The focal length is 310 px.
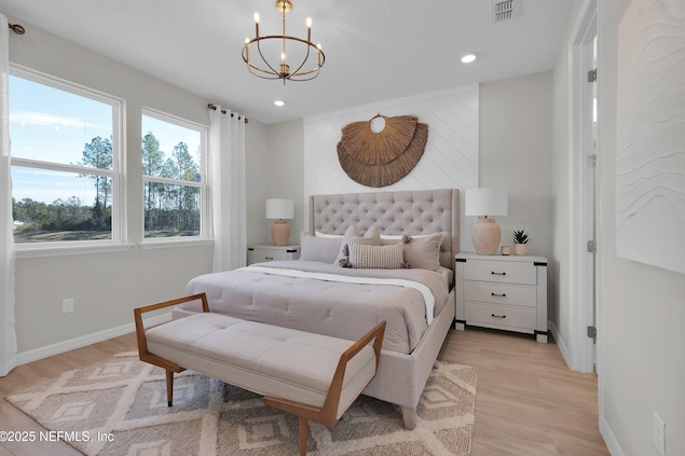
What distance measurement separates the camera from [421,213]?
364cm

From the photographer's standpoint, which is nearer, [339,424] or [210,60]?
[339,424]

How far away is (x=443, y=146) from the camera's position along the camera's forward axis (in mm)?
3631

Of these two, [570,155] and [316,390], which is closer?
[316,390]

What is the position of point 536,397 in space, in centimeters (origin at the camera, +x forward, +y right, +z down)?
(190, 120, 105)

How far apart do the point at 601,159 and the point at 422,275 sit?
4.52 ft

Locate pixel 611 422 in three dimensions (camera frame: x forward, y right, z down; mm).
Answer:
(1462, 1272, 920)

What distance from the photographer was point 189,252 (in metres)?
3.71

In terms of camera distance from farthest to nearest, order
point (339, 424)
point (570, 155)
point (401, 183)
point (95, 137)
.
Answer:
point (401, 183) > point (95, 137) > point (570, 155) > point (339, 424)

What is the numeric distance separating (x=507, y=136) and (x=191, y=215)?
150 inches

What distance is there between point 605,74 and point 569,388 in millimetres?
1872

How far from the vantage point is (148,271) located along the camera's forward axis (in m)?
3.27

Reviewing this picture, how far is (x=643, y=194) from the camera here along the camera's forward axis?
3.58ft

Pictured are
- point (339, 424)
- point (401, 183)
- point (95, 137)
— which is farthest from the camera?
point (401, 183)

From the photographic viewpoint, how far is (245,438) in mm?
1542

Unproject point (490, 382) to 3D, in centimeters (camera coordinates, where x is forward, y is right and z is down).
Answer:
(210, 100, 105)

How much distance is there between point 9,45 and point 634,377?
14.3 ft

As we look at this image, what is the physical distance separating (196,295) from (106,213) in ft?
5.35

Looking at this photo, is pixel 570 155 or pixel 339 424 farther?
pixel 570 155

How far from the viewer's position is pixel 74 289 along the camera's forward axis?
107 inches

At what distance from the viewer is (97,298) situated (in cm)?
286

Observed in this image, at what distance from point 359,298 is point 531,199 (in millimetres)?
2392

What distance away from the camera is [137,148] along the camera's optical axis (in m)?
3.20
